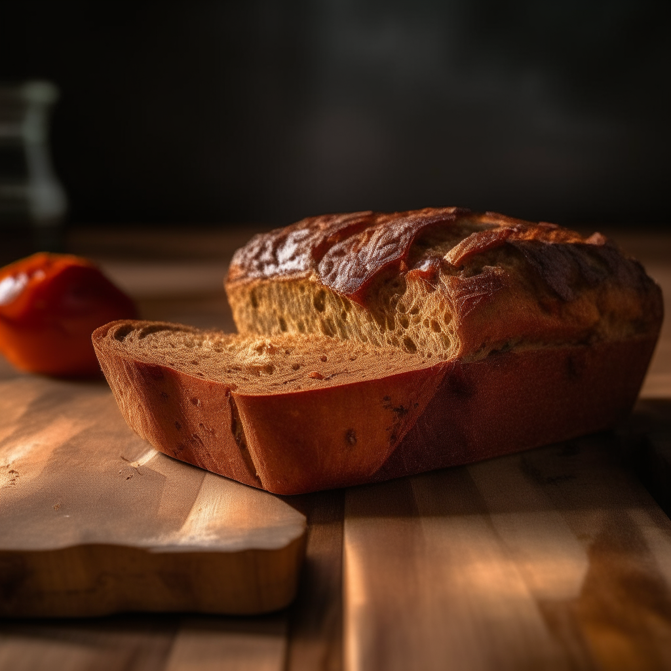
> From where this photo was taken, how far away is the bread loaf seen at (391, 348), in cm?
That's 46.3 centimeters.
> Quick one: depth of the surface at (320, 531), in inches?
Roughly 16.1 inches.
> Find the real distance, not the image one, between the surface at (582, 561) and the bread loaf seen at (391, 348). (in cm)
Just about 11.8 centimeters.
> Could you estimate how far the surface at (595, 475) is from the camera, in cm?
Somewhere near 45.0 centimeters.
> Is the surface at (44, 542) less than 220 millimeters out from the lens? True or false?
False
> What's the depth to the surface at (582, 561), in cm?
I'd say 38.3 centimeters.
